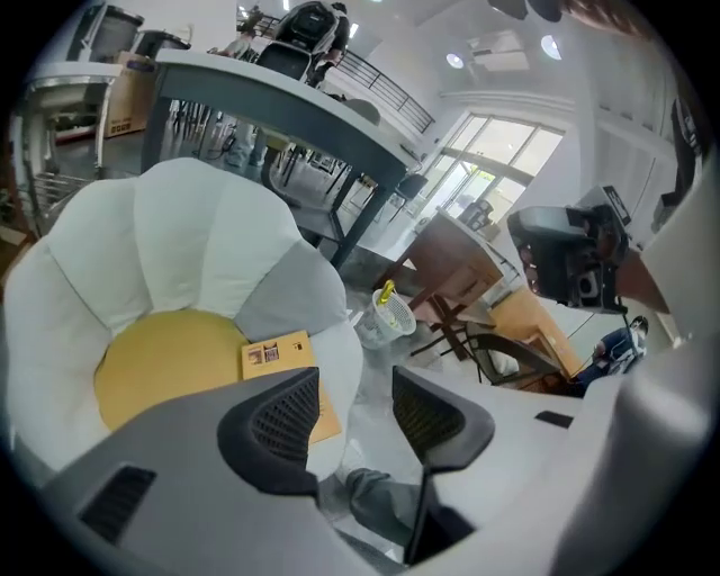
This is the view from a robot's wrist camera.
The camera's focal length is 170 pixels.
Q1. For this image, determine the depth of the book located at (x=293, y=359). Measure in m. Number only.
A1. 0.41

Q2. What's the camera depth reading for point (x=386, y=261) in m? Number only.
A2. 1.28

Q3. What's the as-the-crow-flies distance from the book located at (x=293, y=359) to point (x=410, y=132) in m? Number only.
A3. 7.47

Q4. Could you estimate how far point (x=394, y=432) is from the camera in m? Number only.
A4. 0.68

Q5. Find which of point (x=251, y=295) and point (x=482, y=179) lies farther from the camera.
A5. point (x=482, y=179)

Q6. What distance separates point (x=386, y=261) from point (x=394, y=432) in m? Number only.
A6. 1.09

Q7. Point (x=448, y=208) is how far from the camera in m? Number only.
A7. 4.85

